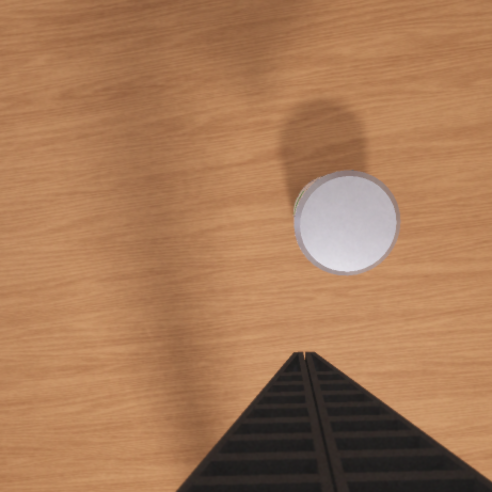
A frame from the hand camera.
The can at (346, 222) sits twenty-six centimetres from the camera.
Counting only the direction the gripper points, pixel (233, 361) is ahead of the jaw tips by twenty-three centimetres.
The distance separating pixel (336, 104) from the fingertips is twenty-seven centimetres.
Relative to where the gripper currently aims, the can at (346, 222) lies four centimetres right and four centimetres up.
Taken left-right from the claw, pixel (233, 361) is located six centimetres left.
